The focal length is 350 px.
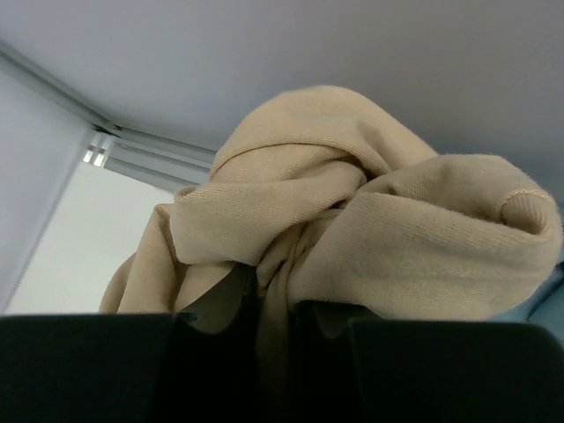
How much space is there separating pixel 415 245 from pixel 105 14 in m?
0.370

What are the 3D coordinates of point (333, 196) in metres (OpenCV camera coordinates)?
(0.014, -0.005, 0.100)

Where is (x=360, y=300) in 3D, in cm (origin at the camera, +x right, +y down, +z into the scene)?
(1.9, 2.2, 8.6)

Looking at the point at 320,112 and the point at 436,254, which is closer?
the point at 436,254

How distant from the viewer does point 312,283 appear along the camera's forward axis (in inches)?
3.53

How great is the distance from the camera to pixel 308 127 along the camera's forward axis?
0.354 feet

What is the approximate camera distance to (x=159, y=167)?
1.944ft

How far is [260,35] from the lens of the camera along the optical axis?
0.892ft

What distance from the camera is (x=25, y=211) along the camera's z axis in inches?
23.51

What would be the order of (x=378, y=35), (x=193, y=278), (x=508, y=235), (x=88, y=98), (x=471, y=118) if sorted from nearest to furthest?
1. (x=508, y=235)
2. (x=193, y=278)
3. (x=378, y=35)
4. (x=471, y=118)
5. (x=88, y=98)

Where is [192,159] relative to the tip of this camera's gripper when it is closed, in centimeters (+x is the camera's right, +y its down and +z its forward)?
(-15.7, -11.0, 43.5)

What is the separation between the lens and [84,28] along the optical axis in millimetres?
362

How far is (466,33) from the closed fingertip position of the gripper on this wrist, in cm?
17.5

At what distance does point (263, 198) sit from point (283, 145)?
0.022 metres

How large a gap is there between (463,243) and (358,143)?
4.6 centimetres

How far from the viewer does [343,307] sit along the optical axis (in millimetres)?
85

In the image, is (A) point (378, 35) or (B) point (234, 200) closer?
(B) point (234, 200)

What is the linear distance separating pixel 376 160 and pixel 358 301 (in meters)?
0.047

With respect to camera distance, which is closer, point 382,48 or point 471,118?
point 382,48

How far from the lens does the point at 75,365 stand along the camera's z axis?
32mm

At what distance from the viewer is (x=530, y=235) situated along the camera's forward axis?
0.077 m

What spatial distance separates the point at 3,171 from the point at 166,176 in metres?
0.256

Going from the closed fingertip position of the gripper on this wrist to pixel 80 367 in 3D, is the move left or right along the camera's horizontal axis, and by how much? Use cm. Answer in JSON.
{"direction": "left", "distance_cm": 1.8}

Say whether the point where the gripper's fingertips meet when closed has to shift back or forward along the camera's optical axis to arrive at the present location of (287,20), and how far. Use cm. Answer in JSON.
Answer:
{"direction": "forward", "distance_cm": 9.6}

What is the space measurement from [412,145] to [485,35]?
135 millimetres

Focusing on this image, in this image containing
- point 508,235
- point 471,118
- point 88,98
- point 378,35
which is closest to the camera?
point 508,235

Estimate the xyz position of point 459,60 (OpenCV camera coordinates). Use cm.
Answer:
(11.4, -10.1, 22.4)
